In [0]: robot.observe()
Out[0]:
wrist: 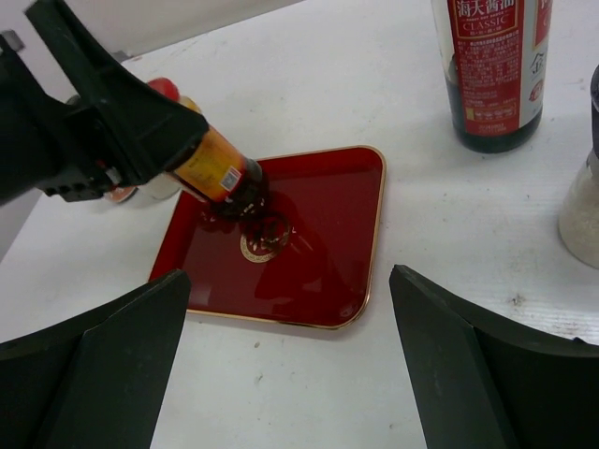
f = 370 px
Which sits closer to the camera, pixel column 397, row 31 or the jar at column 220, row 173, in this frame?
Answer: It's the jar at column 220, row 173.
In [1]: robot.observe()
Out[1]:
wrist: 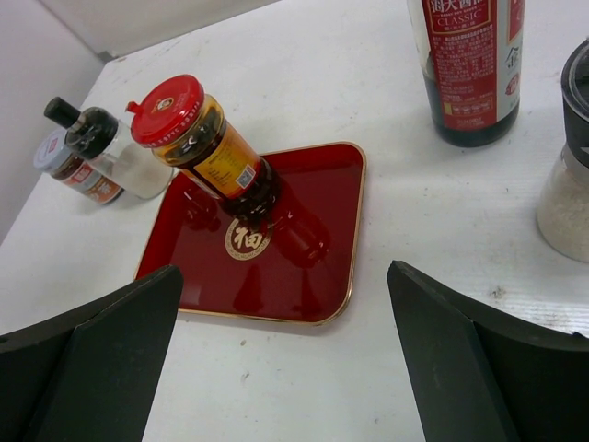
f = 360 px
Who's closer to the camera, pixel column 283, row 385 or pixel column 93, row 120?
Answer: Should be pixel column 283, row 385.
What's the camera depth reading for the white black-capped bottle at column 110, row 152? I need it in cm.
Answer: Its depth is about 39.4 cm.
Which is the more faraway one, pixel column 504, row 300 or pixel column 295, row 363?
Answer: The farther one is pixel column 295, row 363.
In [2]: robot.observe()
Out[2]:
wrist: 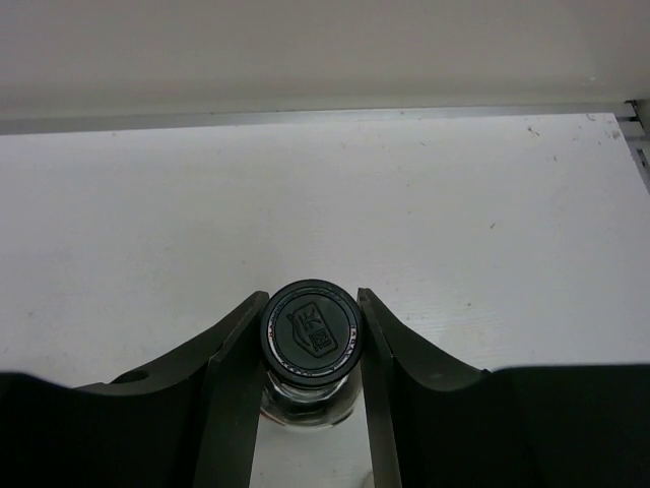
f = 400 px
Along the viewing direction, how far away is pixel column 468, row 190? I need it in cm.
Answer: Roughly 43.1 cm.
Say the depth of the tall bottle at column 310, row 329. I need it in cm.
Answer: I'd estimate 11.3 cm.
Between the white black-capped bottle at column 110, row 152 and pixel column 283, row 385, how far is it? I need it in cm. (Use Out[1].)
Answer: roughly 30.4 cm
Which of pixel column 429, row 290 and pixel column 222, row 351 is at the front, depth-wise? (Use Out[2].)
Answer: The closer one is pixel column 222, row 351.
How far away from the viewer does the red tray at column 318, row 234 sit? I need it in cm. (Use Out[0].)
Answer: Looks like 33.3 cm.
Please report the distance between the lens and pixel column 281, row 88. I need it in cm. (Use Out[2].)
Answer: Depth: 43.8 cm.
